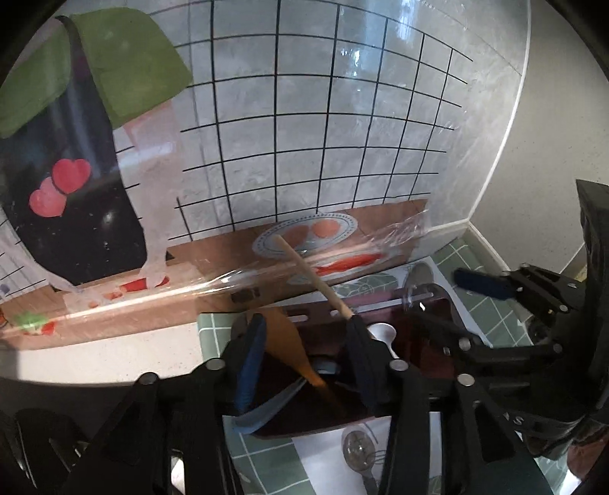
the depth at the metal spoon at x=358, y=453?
The metal spoon at x=358, y=453 sits about 6.7 inches away.

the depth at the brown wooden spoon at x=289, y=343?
The brown wooden spoon at x=289, y=343 sits about 6.3 inches away.

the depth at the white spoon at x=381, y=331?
The white spoon at x=381, y=331 sits about 7.0 inches away.

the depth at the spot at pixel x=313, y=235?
The spot at pixel x=313, y=235 sits about 9.7 inches away.

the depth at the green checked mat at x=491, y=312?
The green checked mat at x=491, y=312 sits about 10.7 inches away.

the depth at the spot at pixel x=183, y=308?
The spot at pixel x=183, y=308 sits about 9.5 inches away.

